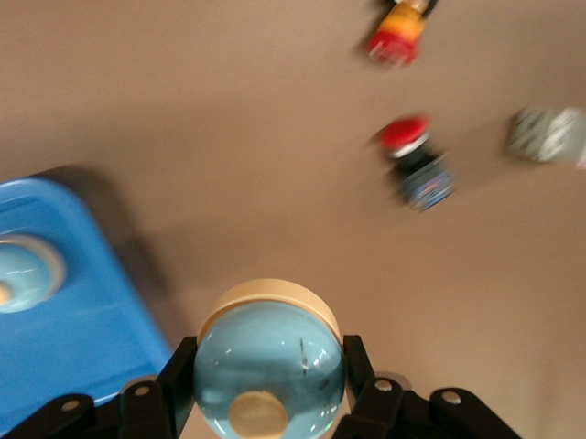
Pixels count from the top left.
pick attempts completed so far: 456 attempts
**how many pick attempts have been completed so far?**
456 pick attempts have been completed so far.

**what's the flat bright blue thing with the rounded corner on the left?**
it looks like a blue plastic tray.

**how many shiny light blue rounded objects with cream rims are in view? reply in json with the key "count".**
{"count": 2}

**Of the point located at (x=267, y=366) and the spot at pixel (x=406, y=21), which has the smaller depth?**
The point located at (x=267, y=366)

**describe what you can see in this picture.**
a black gripper holds a shiny light blue rounded object with a cream rim above a tan surface, with a blue tray holding a similar object on the left and a few small blurry items toward the upper right.

